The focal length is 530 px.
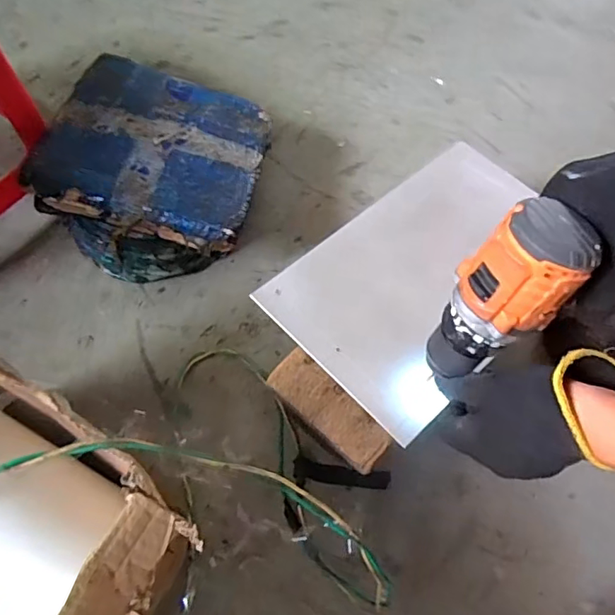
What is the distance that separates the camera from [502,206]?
585mm

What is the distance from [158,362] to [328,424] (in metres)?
0.26

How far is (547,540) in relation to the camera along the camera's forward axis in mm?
546

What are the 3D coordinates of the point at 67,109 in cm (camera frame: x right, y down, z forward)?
(-27.5, -22.8, 60.9)

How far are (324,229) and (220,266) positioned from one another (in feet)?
0.51

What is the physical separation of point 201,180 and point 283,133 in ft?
0.88

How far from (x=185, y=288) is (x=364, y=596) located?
39.3 centimetres

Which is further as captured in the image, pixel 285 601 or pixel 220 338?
pixel 220 338

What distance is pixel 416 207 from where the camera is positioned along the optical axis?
56.9 centimetres

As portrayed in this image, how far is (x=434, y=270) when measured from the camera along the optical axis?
21.36 inches

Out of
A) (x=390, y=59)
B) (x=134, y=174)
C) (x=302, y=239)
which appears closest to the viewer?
(x=134, y=174)

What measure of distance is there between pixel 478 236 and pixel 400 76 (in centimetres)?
46.0

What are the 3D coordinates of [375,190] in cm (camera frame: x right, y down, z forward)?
(9.8, -16.9, 76.6)

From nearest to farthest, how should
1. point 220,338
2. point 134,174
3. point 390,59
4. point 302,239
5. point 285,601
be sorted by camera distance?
point 285,601, point 134,174, point 220,338, point 302,239, point 390,59

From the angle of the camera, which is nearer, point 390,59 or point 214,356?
point 214,356

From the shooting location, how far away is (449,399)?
458mm

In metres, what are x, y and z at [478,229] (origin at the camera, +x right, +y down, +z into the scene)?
(0.184, -0.084, 0.570)

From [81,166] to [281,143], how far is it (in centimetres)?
33.5

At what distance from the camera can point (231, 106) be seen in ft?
2.21

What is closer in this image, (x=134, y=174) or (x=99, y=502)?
(x=99, y=502)

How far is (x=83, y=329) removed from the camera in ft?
1.99

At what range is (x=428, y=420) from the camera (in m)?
0.45

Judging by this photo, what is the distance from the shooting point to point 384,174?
2.553ft
